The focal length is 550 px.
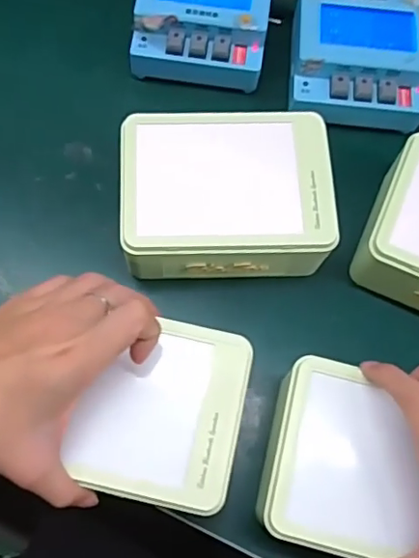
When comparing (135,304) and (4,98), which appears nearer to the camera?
(135,304)

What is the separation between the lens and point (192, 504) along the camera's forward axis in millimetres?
296

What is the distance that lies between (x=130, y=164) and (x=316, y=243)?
0.436ft

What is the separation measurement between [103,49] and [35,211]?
15.6cm

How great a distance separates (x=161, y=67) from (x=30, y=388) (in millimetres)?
287

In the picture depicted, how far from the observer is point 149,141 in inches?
14.83

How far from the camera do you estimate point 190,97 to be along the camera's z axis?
18.00 inches

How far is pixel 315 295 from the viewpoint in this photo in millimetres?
411

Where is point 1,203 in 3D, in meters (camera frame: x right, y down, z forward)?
(-0.157, -0.057, 0.412)

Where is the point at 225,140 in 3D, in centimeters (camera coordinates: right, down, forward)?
(1.1, -9.5, 38.5)

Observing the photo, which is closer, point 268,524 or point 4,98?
point 268,524

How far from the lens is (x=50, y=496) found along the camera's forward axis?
0.932 ft

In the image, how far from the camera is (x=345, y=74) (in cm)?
42.4

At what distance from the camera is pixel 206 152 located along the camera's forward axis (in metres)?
0.382

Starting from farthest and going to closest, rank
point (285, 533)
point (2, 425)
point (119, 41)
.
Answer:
point (119, 41) > point (285, 533) > point (2, 425)

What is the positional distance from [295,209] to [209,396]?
135mm

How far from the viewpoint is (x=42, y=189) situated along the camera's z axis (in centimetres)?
41.9

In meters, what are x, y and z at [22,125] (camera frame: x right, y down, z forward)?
(-0.147, -0.120, 0.433)

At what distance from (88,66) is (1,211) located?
5.75 inches

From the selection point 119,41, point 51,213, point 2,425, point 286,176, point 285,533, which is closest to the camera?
point 2,425

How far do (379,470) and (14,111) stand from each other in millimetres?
370

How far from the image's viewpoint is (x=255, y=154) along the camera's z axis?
0.382 metres

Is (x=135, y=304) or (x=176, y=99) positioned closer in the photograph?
(x=135, y=304)
